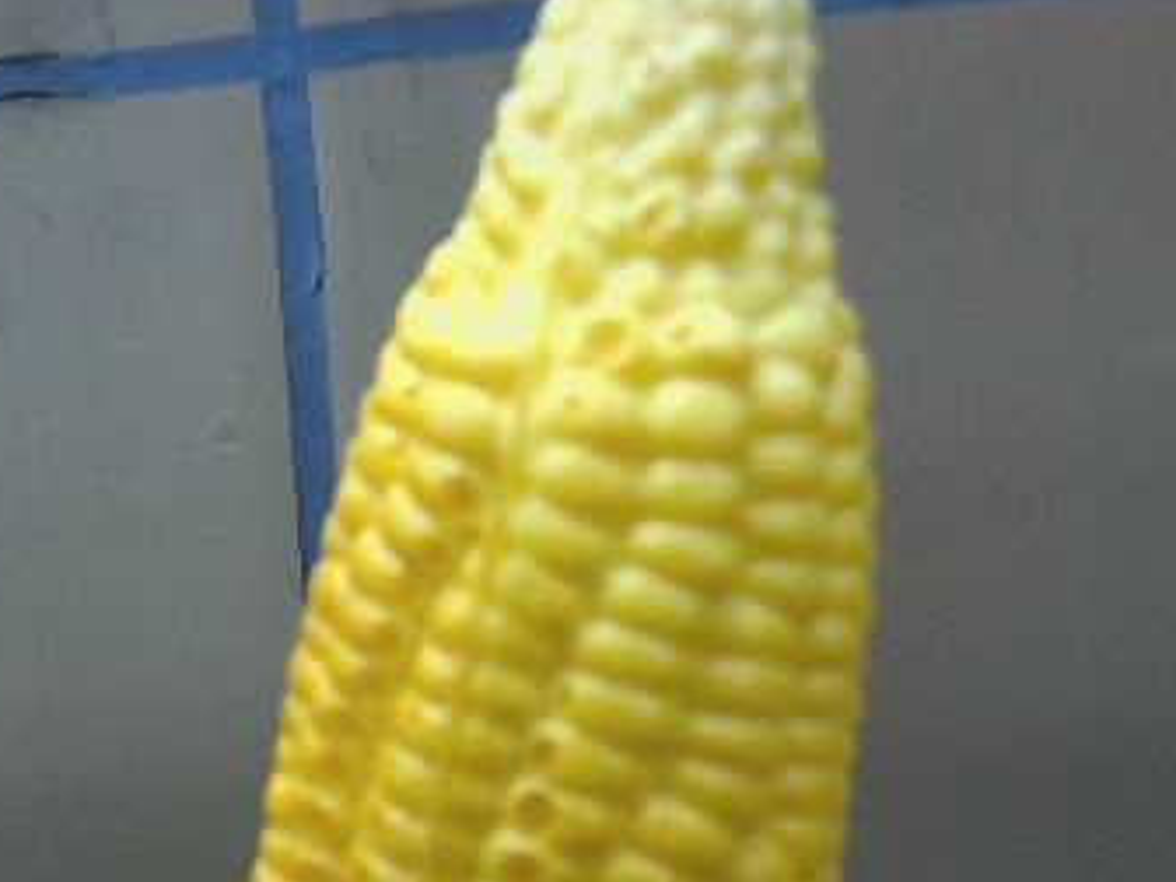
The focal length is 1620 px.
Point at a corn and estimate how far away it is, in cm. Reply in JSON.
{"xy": [561, 782], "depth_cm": 10.7}
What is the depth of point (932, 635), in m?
0.346
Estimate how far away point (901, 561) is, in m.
0.345
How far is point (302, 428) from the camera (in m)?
0.362
